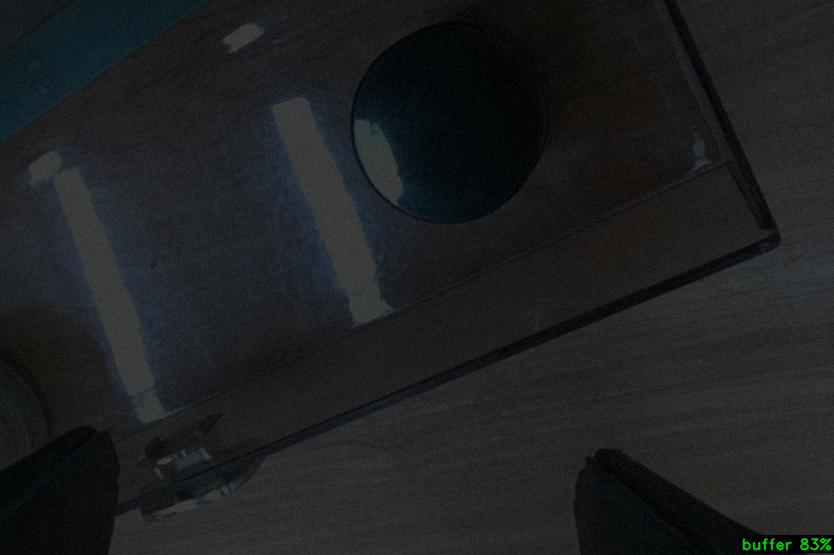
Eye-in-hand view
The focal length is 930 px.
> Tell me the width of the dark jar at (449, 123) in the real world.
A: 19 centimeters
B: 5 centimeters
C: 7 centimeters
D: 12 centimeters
B
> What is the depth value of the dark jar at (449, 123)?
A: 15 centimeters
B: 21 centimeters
B
